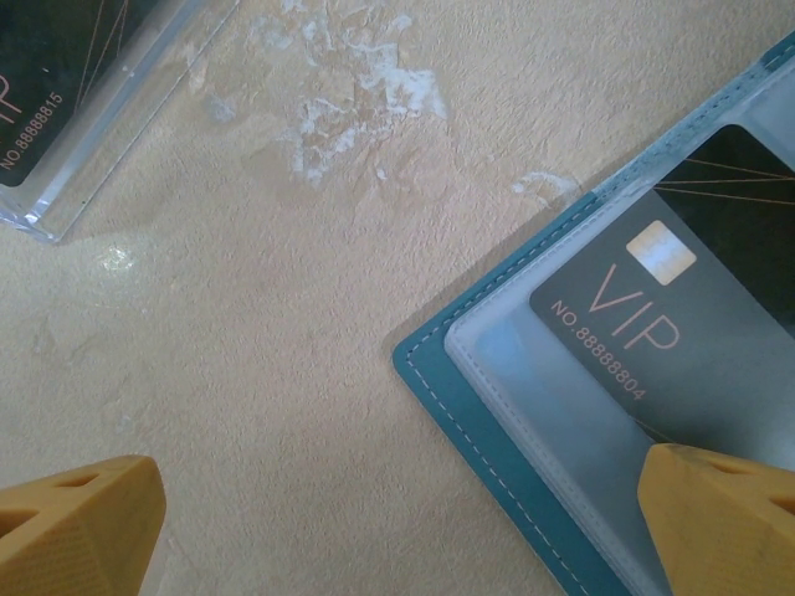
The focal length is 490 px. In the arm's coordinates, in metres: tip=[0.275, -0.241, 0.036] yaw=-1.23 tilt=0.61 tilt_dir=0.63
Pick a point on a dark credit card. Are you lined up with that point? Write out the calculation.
Dark credit card: at (672, 307)
Spot straight below the gripper: (413, 451)
Offset right in the image ≈ 0.055 m
Offset up in the image ≈ 0.032 m
Image right, in the arm's axes = (cos(yaw), sin(yaw)) = (cos(-1.23), sin(-1.23)) = (0.334, -0.942)
Image up, in the arm's axes = (-sin(yaw), cos(yaw)) = (0.942, 0.334)
Move = offset right · image right + offset up · image up = 0.055 · (0.334, -0.942) + 0.032 · (0.942, 0.334) = (0.049, -0.041) m
Goal = tip + move = (0.275, -0.241) + (0.049, -0.041) = (0.324, -0.282) m
Distance to move = √(0.049² + (-0.041)²) = 0.064 m
Lined up (within 0.02 m)? 0.064 ≥ 0.02, so no
